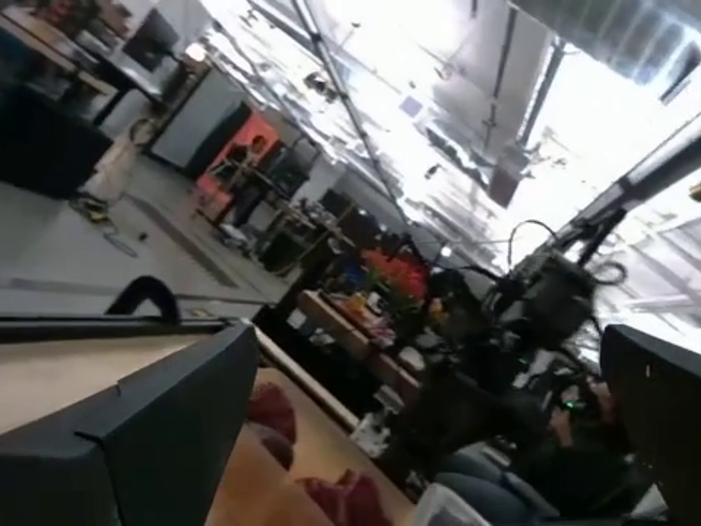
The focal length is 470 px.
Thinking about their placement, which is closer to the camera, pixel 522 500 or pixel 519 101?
pixel 522 500

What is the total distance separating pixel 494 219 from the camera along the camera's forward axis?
513.1 centimetres

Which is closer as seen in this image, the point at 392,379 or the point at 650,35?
the point at 392,379

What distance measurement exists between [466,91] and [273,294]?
2.930 m

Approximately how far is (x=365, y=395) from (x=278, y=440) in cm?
124.4

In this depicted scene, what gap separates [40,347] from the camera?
0.467 metres

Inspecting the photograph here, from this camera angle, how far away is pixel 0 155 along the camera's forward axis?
9.930ft

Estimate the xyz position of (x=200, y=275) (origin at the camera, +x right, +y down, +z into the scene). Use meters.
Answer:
(-1.278, 0.107, 4.196)

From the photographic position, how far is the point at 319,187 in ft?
18.416

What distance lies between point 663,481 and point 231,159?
604.7 cm

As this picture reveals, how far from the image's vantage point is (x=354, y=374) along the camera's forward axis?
5.676 ft

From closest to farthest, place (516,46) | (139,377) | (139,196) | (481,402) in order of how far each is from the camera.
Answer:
(139,377)
(481,402)
(516,46)
(139,196)

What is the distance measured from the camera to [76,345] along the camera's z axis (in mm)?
508

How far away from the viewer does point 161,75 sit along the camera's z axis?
428.5cm

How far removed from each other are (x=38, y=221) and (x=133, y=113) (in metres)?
1.600

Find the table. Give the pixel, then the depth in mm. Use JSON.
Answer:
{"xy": [342, 325], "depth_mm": 1828}

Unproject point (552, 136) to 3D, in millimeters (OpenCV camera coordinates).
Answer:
(1731, -1082, 3912)

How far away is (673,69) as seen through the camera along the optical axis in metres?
2.069
